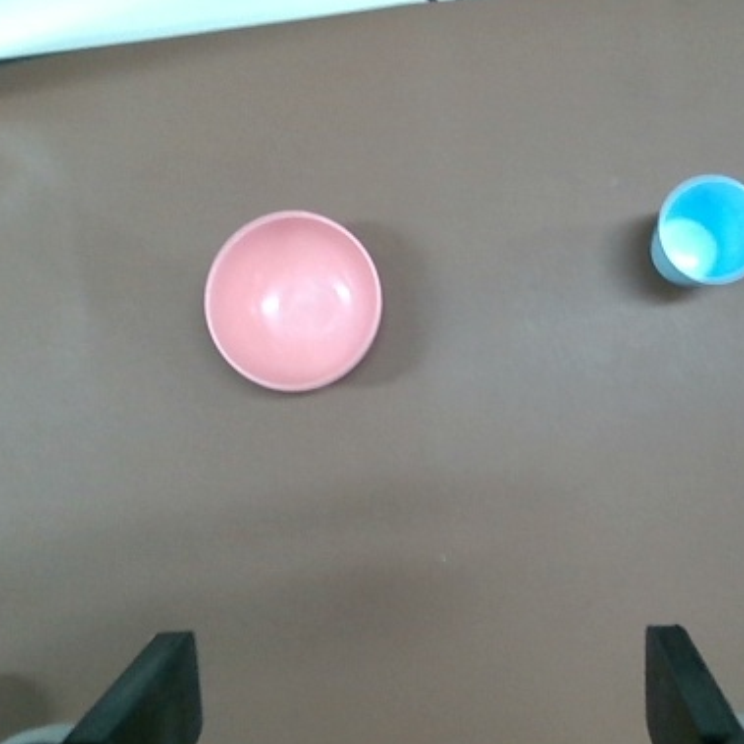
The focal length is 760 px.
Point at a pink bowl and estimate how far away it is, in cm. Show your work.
Pixel: (295, 297)
Endpoints: (293, 211), (293, 389)
Apparent span = 389 - 211 = 178 px
True span ≈ 13.7 cm
Depth = focal length * true span / apparent span = 760 * 13.7 / 178 = 58.5 cm
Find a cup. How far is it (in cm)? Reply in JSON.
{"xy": [709, 240], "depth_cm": 60.6}
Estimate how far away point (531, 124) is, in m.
0.626
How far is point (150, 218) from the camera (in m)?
0.632
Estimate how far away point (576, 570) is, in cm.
60.8
